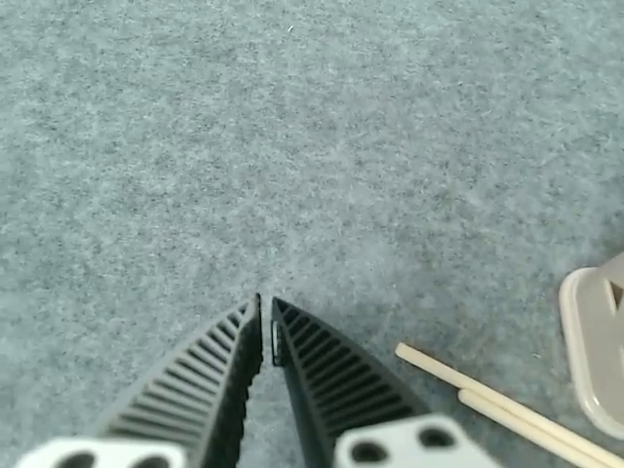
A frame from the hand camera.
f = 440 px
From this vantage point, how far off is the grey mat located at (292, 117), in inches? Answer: Roughly 7.7 in
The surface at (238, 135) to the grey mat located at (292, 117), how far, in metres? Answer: Roughly 0.025 m
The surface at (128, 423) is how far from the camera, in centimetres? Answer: Roughly 8.4 cm
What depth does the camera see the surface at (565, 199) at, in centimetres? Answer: Roughly 19.8 cm
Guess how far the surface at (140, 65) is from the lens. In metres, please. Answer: Roughly 0.197 m
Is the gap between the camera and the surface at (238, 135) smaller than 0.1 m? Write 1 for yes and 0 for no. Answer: 0
